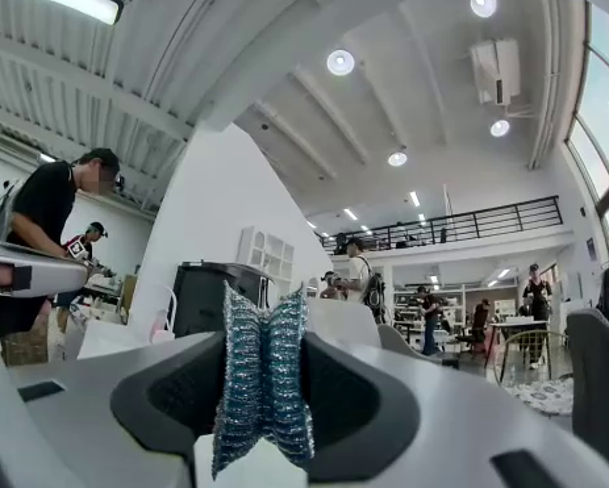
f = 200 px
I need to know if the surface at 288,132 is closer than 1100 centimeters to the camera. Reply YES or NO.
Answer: YES
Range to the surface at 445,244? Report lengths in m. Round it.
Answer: 4.92 meters
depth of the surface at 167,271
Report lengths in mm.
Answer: 1235 millimeters
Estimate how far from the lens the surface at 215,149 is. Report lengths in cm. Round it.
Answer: 165 centimeters
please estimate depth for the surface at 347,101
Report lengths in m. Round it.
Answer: 4.90 meters
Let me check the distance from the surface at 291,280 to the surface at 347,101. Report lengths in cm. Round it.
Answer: 506 centimeters
